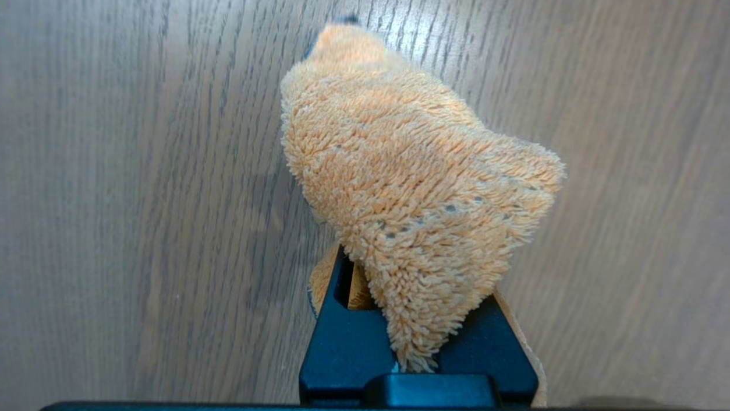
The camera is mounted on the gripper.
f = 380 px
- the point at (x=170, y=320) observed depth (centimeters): 30.7
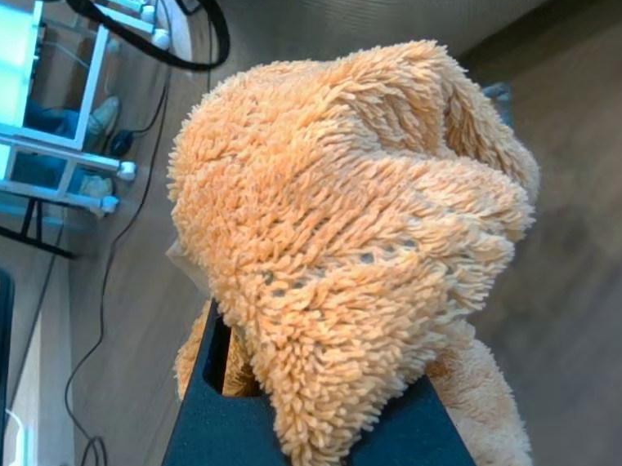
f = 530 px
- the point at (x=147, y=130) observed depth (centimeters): 158.7
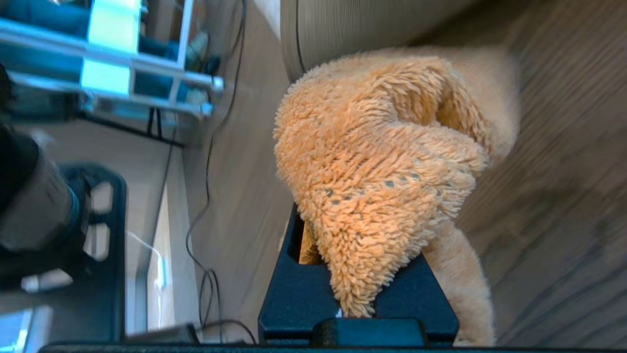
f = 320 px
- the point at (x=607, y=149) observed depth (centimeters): 25.7
